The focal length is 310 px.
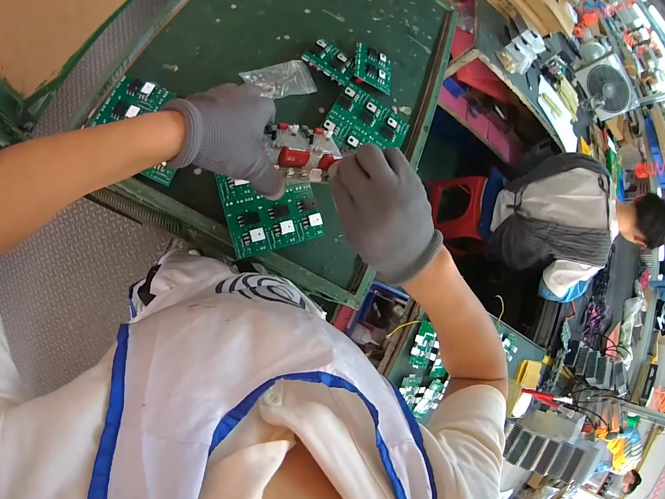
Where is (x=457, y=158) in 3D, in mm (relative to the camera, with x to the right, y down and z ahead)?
(792, -551, 1776)

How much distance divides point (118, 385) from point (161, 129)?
16.9 cm

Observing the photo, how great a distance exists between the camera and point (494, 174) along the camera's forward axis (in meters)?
1.213

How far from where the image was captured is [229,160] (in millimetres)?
214

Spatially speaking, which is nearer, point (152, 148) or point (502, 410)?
point (152, 148)

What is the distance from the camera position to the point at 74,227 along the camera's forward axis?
1007 mm

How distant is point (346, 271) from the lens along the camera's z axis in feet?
1.595

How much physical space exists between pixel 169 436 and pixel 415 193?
242mm

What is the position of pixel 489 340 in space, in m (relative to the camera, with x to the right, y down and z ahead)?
(0.179, 0.097, 0.307)

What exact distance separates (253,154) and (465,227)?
4.140 ft

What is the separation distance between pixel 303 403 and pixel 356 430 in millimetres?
44

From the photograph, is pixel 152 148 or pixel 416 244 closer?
pixel 152 148

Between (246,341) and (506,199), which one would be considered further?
(506,199)

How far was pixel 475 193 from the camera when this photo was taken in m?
1.278

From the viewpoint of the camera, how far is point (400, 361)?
721mm

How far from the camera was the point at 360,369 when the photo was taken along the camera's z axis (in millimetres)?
246

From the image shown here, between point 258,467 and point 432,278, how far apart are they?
218mm

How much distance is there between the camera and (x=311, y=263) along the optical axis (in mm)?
474

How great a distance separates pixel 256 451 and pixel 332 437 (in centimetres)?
5.5

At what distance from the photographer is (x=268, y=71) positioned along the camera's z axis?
442mm

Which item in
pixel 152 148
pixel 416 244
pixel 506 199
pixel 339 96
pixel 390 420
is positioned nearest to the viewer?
pixel 152 148

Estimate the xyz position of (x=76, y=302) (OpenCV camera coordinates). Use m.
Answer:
(-1.112, 0.234, 1.019)

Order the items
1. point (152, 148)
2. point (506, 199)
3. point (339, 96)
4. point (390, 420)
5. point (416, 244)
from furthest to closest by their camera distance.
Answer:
point (506, 199)
point (339, 96)
point (416, 244)
point (390, 420)
point (152, 148)
